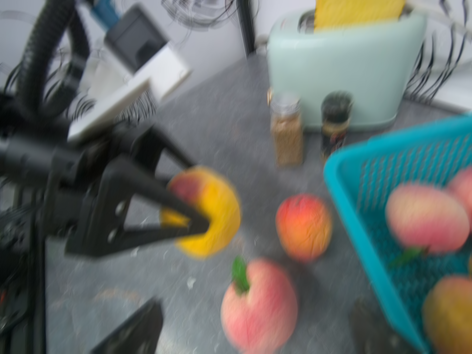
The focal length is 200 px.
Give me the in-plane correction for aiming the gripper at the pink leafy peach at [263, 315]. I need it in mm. right: 6 mm, then down: 98 mm
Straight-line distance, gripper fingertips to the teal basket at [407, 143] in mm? roughly 227 mm
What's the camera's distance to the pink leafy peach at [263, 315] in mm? roughly 180 mm
